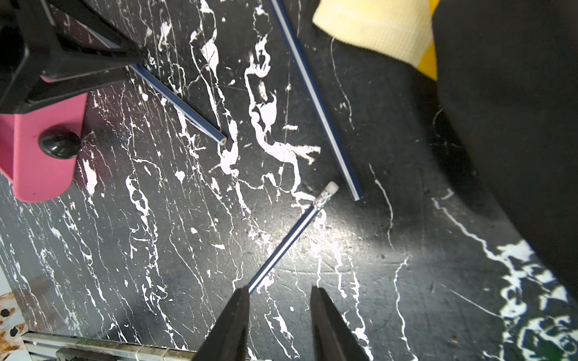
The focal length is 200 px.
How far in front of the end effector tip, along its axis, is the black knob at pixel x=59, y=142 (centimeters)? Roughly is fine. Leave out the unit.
13

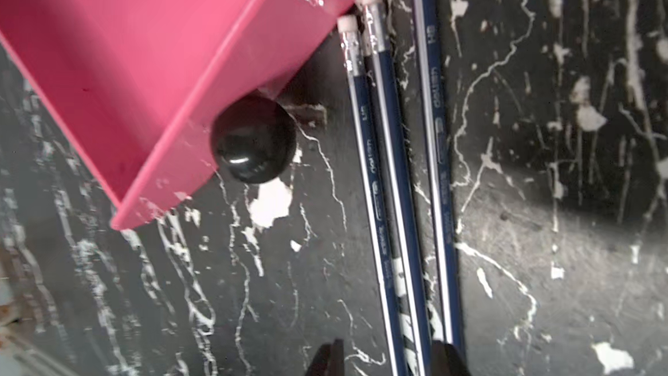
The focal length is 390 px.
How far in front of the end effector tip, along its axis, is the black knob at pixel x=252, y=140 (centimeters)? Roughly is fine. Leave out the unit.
6

